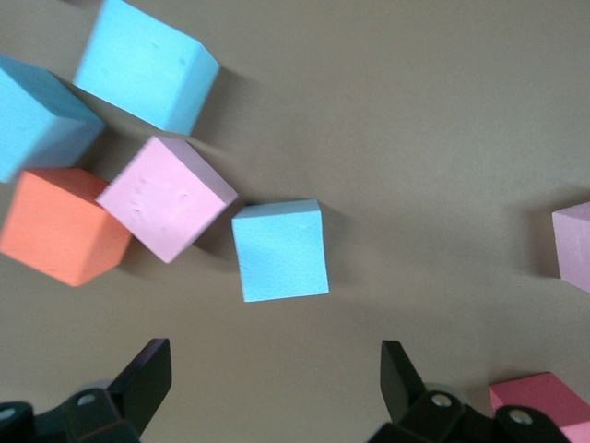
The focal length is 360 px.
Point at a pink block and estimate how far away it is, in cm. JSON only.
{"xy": [167, 196], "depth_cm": 23.7}
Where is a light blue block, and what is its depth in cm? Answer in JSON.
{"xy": [144, 66], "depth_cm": 22.1}
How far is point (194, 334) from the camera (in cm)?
32.2
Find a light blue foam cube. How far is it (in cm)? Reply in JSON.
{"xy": [48, 128], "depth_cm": 23.1}
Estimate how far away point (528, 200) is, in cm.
29.8
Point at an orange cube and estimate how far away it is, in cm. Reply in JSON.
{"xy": [58, 233], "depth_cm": 24.2}
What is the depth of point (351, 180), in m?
0.294
